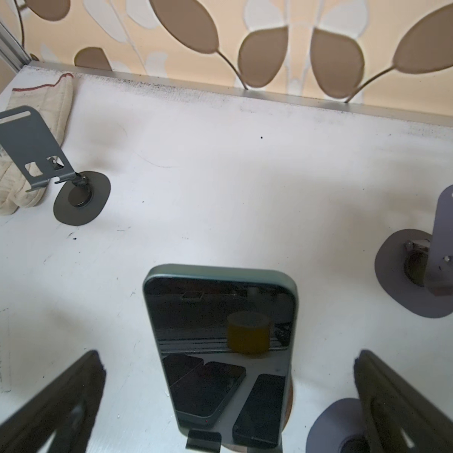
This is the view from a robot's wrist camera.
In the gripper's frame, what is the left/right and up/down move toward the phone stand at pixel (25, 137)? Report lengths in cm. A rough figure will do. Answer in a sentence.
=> The move is 23 centimeters to the left and 4 centimeters up.
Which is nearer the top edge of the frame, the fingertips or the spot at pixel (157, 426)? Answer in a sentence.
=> The fingertips are closer to the top edge than the spot at pixel (157, 426).
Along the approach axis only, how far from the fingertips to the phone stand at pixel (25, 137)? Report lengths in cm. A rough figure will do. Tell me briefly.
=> Around 23 centimeters forward.
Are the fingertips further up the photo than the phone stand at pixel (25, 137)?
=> No.
